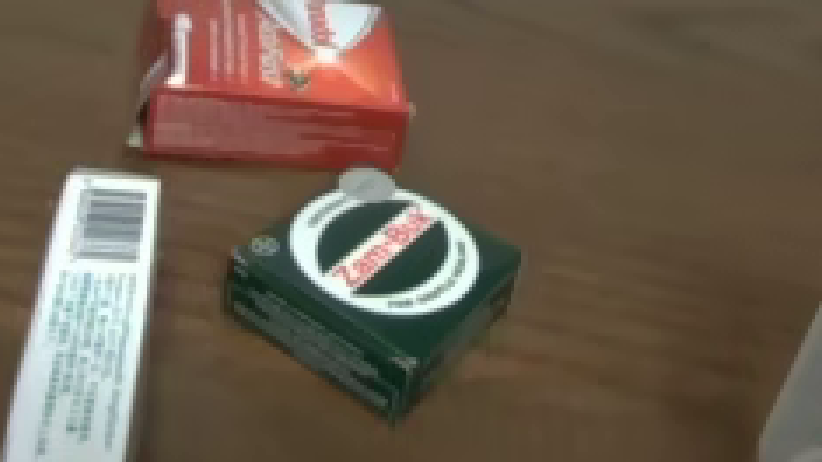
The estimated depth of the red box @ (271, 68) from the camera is 0.385 meters.
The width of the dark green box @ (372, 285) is 0.063 meters.
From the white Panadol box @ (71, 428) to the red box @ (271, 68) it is 0.175 meters.
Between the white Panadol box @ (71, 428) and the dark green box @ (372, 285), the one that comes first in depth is the white Panadol box.
